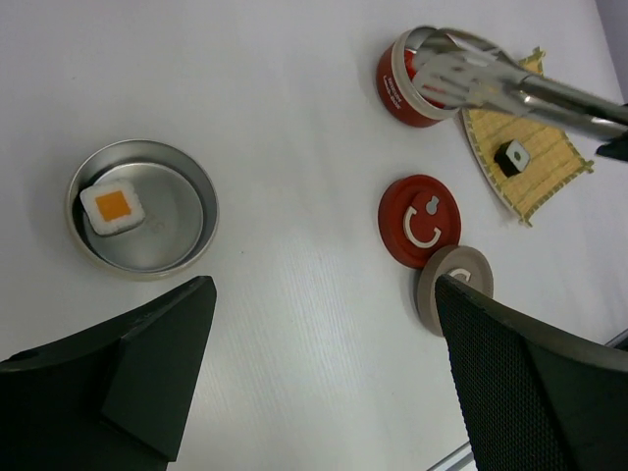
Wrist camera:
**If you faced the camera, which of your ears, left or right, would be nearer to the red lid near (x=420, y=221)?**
left

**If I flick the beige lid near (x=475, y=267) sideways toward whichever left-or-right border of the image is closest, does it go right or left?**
right

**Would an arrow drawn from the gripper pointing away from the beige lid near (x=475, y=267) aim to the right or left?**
left

